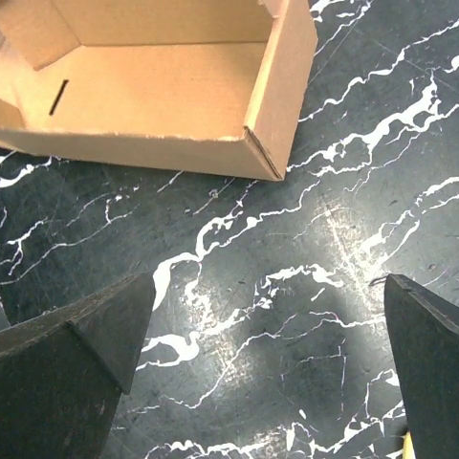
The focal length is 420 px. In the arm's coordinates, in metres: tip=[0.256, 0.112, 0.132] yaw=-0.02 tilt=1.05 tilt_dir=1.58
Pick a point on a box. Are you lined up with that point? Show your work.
Box: at (150, 83)
Going straight down, the gripper lands at: (283, 293)
Offset right in the picture: about -0.089 m
Offset up in the picture: about 0.142 m
Picture right, in the arm's axes = (cos(yaw), sin(yaw)) = (cos(-0.02), sin(-0.02)) = (1.000, -0.020)
Picture up, in the arm's axes = (-sin(yaw), cos(yaw)) = (0.020, 1.000)
Move = offset right * picture right + offset up * picture up = -0.089 * (1.000, -0.020) + 0.142 * (0.020, 1.000) = (-0.086, 0.144) m
Goal = tip + move = (0.256, 0.112) + (-0.086, 0.144) = (0.170, 0.256) m
Distance to move = sqrt((-0.086)^2 + 0.144^2) = 0.168 m
Lined up (within 0.02 m)? 0.168 >= 0.02, so no
